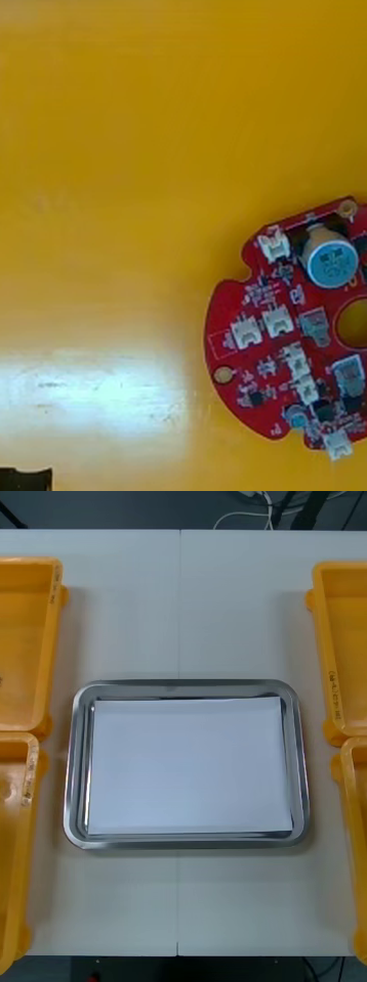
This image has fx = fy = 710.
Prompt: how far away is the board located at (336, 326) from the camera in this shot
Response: The z-distance from the camera to the board located at (336, 326) is 23.9 cm.

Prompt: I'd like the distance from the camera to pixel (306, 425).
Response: The camera sees pixel (306, 425) at a depth of 24.9 cm.

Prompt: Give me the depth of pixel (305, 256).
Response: The distance between the lens and pixel (305, 256) is 21.1 cm.

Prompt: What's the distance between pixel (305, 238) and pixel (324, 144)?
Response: distance from pixel (305, 238) to pixel (324, 144) is roughly 3.0 cm

